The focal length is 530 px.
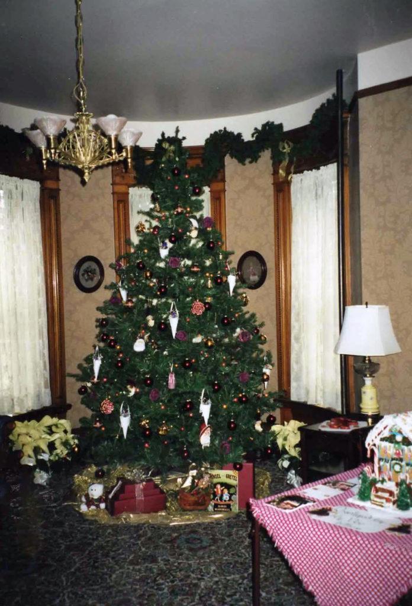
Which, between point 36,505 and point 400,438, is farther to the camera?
point 36,505

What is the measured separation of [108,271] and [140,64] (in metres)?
2.62

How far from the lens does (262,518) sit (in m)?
2.46

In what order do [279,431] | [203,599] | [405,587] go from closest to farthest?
[405,587] < [203,599] < [279,431]

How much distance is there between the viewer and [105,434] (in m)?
4.70

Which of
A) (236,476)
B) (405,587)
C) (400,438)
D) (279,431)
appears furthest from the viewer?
(279,431)

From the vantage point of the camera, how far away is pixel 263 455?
554 centimetres

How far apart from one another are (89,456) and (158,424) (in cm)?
153

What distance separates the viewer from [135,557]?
3543 mm

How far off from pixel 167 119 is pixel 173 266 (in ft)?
8.98

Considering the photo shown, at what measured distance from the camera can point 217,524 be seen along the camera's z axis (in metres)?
4.05

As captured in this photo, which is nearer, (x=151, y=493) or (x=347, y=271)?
(x=151, y=493)

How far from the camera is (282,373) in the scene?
21.0 feet

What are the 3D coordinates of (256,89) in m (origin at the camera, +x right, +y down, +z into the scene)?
(0.53, -2.24, 5.57)

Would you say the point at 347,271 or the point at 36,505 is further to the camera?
the point at 347,271

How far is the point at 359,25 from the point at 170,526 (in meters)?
4.19

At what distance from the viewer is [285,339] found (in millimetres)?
6375

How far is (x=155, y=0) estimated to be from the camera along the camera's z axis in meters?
3.77

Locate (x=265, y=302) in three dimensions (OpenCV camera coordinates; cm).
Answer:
(73, 0, 652)

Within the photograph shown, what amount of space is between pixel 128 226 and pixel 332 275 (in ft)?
8.54

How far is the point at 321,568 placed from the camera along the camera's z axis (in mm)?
2303

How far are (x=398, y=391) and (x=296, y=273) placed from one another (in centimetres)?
208

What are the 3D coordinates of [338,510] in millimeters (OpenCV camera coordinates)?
(611, 959, 2451)
